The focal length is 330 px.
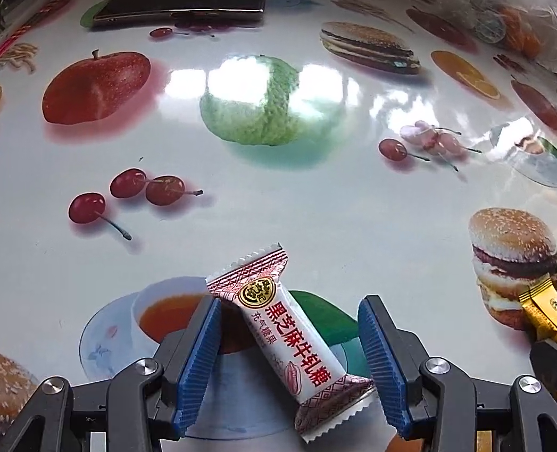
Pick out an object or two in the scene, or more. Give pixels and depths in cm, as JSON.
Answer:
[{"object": "black phone", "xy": [183, 5], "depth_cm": 23.7}, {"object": "table", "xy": [343, 118], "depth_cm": 19.2}]

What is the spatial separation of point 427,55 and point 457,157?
0.139m

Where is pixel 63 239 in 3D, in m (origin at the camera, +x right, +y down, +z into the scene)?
(-0.103, 0.007, 0.132)

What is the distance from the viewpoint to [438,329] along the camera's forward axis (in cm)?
13.5

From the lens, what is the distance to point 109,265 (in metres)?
0.131

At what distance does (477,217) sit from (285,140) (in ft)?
0.402

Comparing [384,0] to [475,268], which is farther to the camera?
[384,0]

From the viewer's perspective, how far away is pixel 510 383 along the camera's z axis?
0.402 ft

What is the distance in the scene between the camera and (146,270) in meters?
0.132

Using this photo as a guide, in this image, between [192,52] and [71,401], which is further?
[192,52]

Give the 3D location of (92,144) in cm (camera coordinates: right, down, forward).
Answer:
(-10.6, -4.5, 16.0)

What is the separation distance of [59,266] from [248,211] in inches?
3.73

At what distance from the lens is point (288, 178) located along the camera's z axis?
165 millimetres

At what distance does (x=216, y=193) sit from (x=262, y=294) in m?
0.060

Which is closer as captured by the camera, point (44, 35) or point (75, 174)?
point (75, 174)

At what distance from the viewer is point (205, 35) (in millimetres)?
223

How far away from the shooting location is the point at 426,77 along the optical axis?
0.237 meters

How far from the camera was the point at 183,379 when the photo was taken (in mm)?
74
